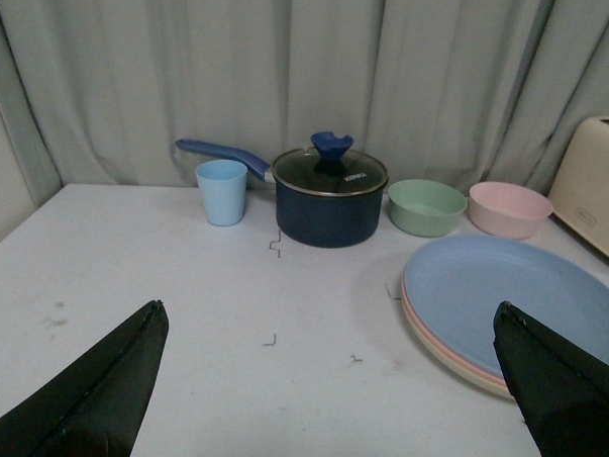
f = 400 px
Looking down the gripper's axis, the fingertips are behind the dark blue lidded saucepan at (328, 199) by 40 cm.
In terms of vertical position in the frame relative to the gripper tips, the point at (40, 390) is further down.
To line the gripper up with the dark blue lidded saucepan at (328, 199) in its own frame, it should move 5 cm to the right and 17 cm down.
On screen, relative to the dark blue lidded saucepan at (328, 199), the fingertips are lower.
